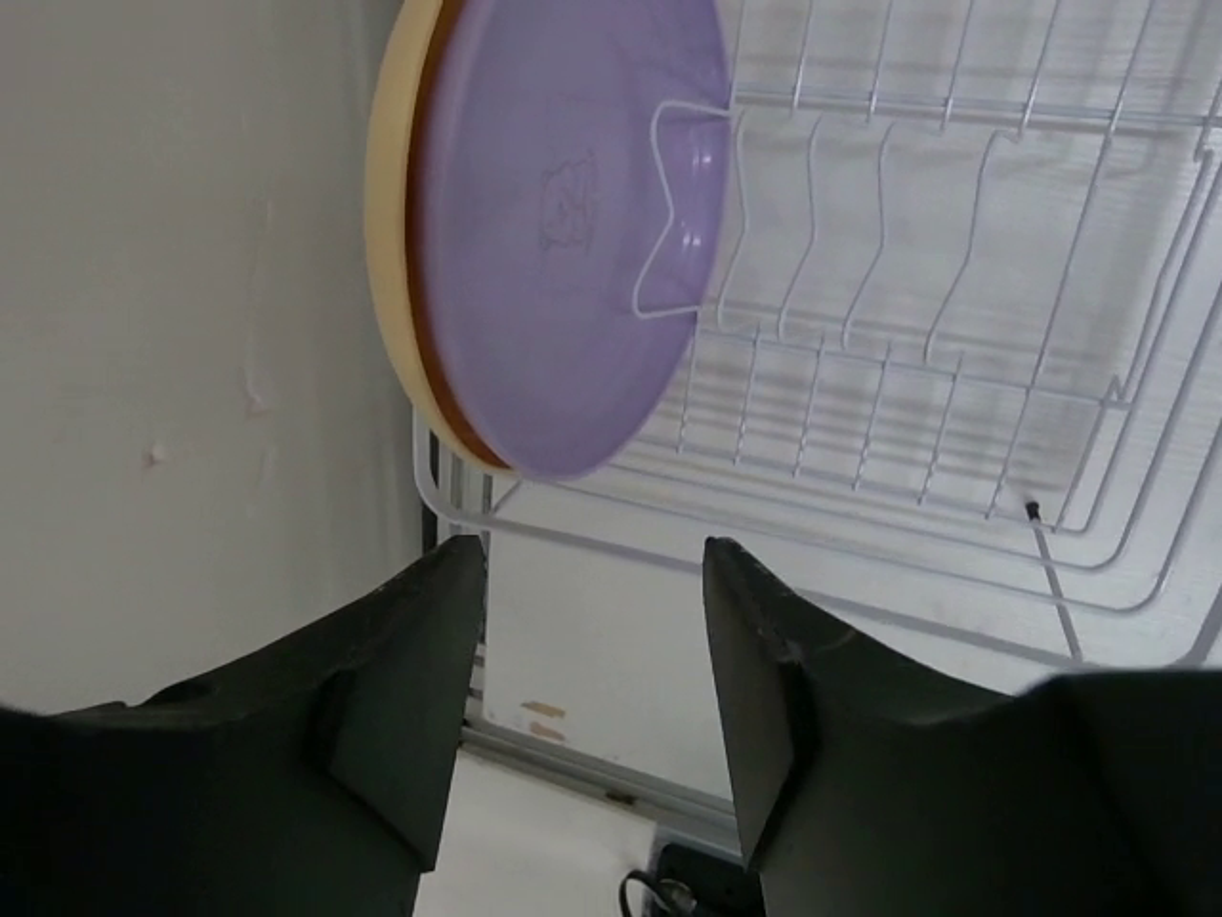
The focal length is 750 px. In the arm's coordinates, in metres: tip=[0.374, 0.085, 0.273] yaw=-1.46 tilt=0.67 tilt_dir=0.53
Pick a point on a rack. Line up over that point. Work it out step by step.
Rack: at (919, 383)
Going straight down, the gripper lands at: (761, 366)
Error right in the image ≈ 0.076 m
Error up in the image ≈ -0.005 m
Image right, in the arm's axes = (cos(yaw), sin(yaw)) = (cos(-1.46), sin(-1.46)) = (0.111, -0.994)
Image up, in the arm's axes = (-sin(yaw), cos(yaw)) = (0.994, 0.111)
Move = error right × image right + error up × image up = 0.076 × (0.111, -0.994) + (-0.005) × (0.994, 0.111) = (0.003, -0.076) m
Target = tip + move = (0.374, 0.085) + (0.003, -0.076) = (0.377, 0.009) m
Length of the move = √(0.003² + (-0.076)²) = 0.076 m
Lined up already (within 0.02 m)? 0.076 ≥ 0.02, so no
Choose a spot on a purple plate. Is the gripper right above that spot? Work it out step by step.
Purple plate: at (554, 232)
Going straight down, the gripper lands at: (761, 366)
Error right in the image ≈ -0.063 m
Error up in the image ≈ 0.064 m
Image right, in the arm's axes = (cos(yaw), sin(yaw)) = (cos(-1.46), sin(-1.46)) = (0.111, -0.994)
Image up, in the arm's axes = (-sin(yaw), cos(yaw)) = (0.994, 0.111)
Move = error right × image right + error up × image up = -0.063 × (0.111, -0.994) + 0.064 × (0.994, 0.111) = (0.057, 0.070) m
Target = tip + move = (0.374, 0.085) + (0.057, 0.070) = (0.431, 0.155) m
Length of the move = √(0.057² + 0.070²) = 0.090 m
Lined up (within 0.02 m)? 0.090 ≥ 0.02, so no
